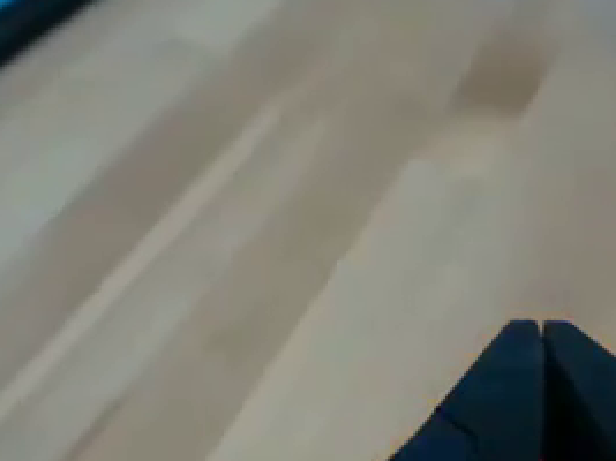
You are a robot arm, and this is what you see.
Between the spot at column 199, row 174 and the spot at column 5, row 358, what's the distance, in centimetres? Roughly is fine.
13 cm
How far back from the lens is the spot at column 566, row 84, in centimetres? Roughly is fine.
49 cm
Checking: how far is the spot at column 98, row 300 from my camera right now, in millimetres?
384 mm
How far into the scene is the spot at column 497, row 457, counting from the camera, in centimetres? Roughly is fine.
6 cm
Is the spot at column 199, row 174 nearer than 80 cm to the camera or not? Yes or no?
yes
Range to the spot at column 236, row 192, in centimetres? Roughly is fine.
43 cm
